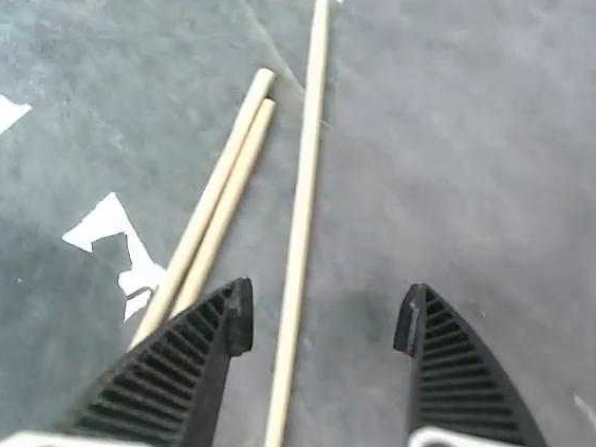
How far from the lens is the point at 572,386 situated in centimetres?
17.8

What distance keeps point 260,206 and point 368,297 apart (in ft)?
0.18

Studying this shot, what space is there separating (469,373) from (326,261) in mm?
92

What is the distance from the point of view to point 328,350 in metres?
0.18

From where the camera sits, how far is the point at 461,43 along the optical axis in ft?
0.60

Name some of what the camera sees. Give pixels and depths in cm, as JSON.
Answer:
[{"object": "single chopstick", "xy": [302, 175], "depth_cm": 18.5}]

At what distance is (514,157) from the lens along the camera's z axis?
0.597 ft

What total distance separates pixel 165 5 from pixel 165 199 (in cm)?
7.9

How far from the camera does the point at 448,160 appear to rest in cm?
18.3

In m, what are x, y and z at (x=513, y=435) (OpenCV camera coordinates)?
(0.035, 0.035, 0.082)

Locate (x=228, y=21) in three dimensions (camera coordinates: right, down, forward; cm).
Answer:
(-2.8, -8.1, 19.0)

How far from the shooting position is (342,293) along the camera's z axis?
0.18 m

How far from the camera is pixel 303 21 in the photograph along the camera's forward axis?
0.617 ft

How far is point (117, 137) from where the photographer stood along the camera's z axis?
19.2 centimetres

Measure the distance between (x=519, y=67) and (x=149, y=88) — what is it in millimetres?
143
